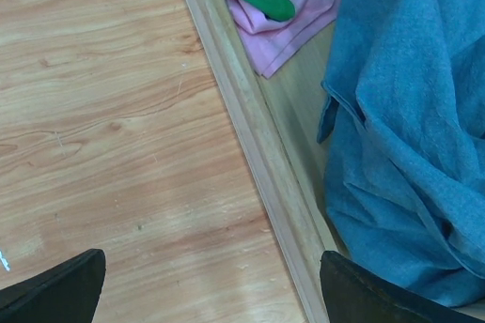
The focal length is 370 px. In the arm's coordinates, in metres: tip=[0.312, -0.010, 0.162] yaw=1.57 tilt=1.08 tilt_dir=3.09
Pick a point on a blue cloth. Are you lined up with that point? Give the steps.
Blue cloth: at (427, 115)
Where the gripper would land if lowered straight down: (199, 276)
Error right in the image ~ 0.116 m
Error up in the image ~ 0.080 m
Image right, in the arm's axes = (cos(yaw), sin(yaw)) = (cos(1.57), sin(1.57)) = (0.001, 1.000)
Image up, in the arm's axes = (-sin(yaw), cos(yaw)) = (-1.000, 0.001)
Move = error right * image right + error up * image up = 0.116 * (0.001, 1.000) + 0.080 * (-1.000, 0.001) = (-0.080, 0.116) m
New position = tip + move = (0.312, -0.010) + (-0.080, 0.116) = (0.232, 0.106) m
Length of the move = sqrt((-0.080)**2 + 0.116**2) = 0.141 m
Lined up (within 0.02 m)? 0.141 >= 0.02, so no
